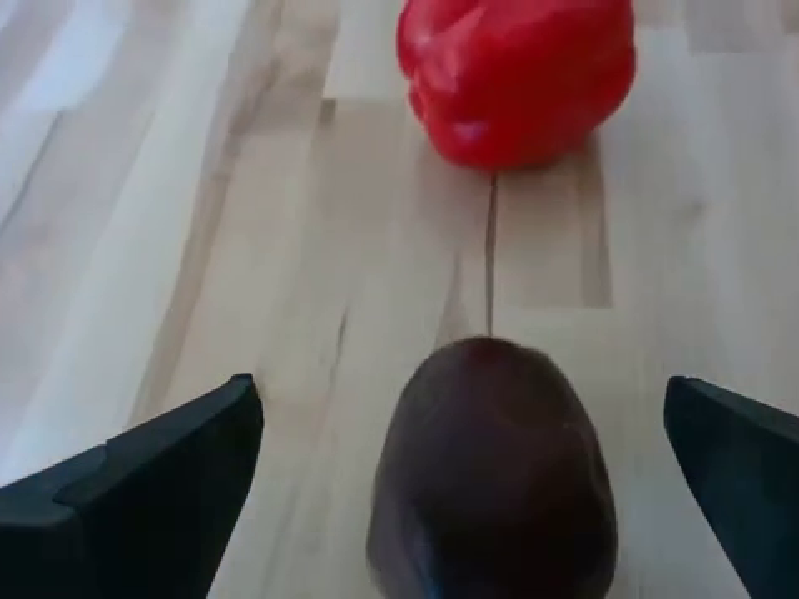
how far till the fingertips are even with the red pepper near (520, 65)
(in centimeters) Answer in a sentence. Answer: The approach-axis offset between the TCP and the red pepper near (520, 65) is 10.1 cm.
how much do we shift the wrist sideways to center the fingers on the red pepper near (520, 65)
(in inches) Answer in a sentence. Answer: To line the gripper up with the red pepper near (520, 65), it needs to move 0.9 in to the right.
